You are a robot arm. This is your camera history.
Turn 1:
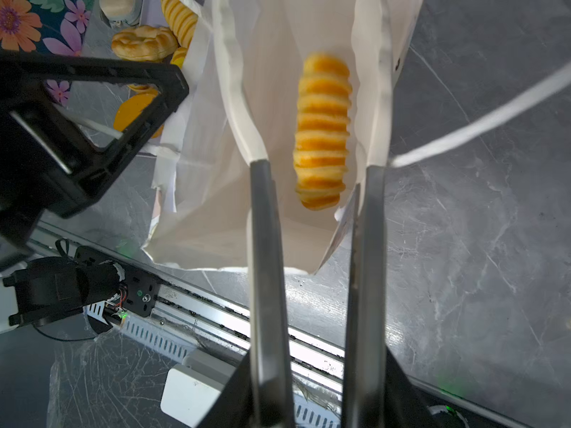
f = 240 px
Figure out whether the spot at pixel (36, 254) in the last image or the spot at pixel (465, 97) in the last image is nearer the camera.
the spot at pixel (465, 97) in the last image
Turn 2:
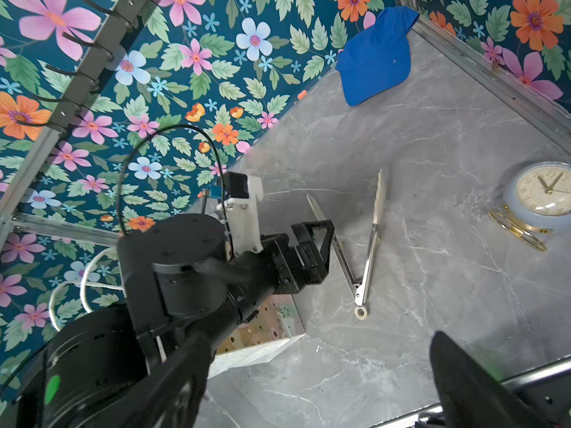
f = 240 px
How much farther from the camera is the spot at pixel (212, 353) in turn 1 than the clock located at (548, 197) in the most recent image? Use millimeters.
188 mm
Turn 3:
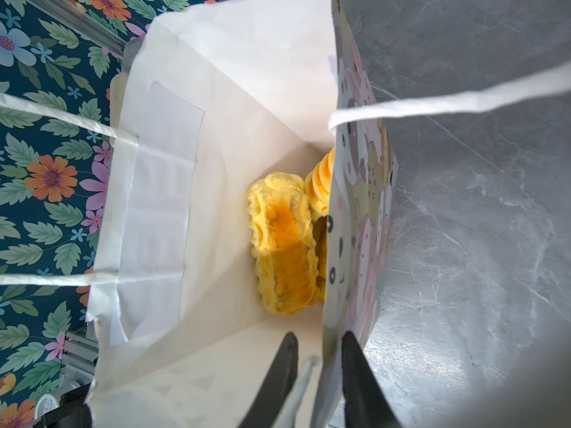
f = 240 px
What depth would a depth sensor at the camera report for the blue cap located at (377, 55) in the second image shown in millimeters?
approx. 502 mm
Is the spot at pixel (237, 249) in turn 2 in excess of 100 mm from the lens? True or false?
true
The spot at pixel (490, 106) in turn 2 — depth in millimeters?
approx. 362 mm
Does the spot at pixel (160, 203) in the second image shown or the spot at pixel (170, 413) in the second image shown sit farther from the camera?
the spot at pixel (160, 203) in the second image shown
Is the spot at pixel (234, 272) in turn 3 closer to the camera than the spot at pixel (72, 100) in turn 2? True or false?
true
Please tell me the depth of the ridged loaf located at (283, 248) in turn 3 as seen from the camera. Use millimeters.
approx. 231 mm
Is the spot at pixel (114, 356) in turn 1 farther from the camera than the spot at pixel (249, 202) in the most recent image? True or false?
true
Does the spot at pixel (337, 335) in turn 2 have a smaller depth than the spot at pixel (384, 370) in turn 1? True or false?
false
